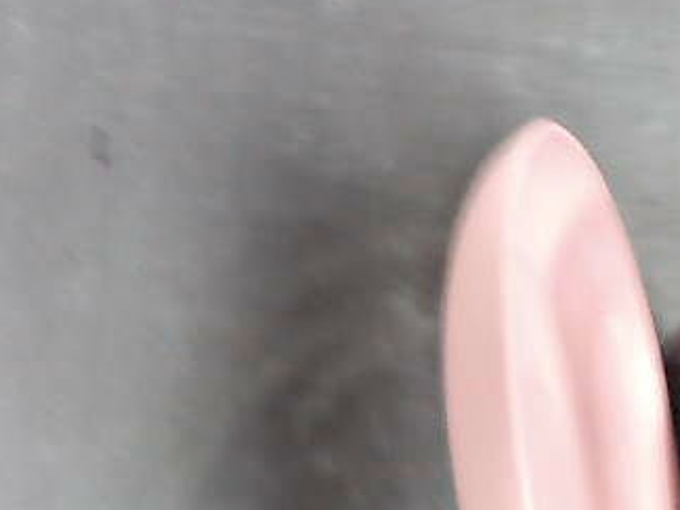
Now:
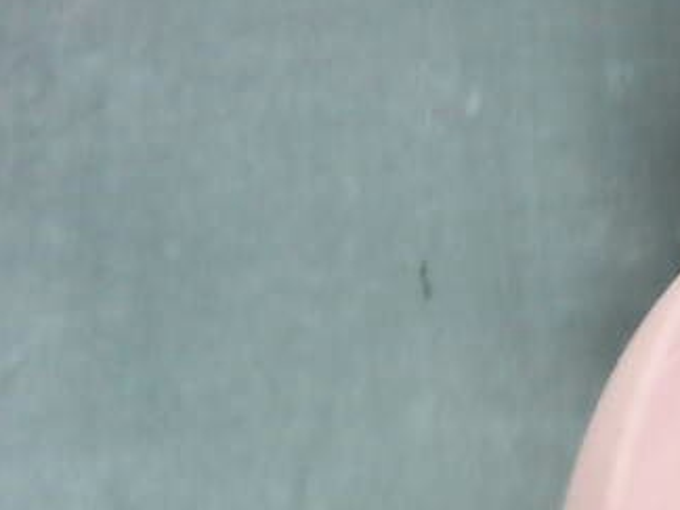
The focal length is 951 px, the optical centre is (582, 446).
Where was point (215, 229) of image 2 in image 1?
out of view
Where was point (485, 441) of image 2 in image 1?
[154, 323]
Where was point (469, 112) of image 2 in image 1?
out of view
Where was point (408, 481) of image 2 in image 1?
[53, 352]
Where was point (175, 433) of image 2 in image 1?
out of view
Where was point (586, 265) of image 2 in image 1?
[287, 169]
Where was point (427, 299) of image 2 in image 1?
[101, 166]
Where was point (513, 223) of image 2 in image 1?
[211, 112]
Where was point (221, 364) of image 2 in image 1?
out of view
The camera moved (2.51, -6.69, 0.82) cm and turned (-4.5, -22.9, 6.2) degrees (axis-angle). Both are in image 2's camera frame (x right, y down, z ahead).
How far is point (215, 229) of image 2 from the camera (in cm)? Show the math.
In image 1: out of view, so can't triangulate
Estimated depth ≈ 43.2 cm
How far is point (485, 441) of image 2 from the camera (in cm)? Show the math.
In image 1: (154, 323)
Lens distortion: small
Without the rotation = (154, 323) rotated by (4.5, 22.9, -6.2) degrees = (544, 284)
Shift in y = 284 − 441 = -157 px
Pixels from centre = 284 − 446 = -162 px
Depth = (focal length × move down − pixels from centre × move ahead) / shift = (951 × (-6.69) − (-162) × 0.82) / (-157) = (-6362.19 − (-132.84)) / (-157) = -6229.35 / (-157) = 39.7 cm
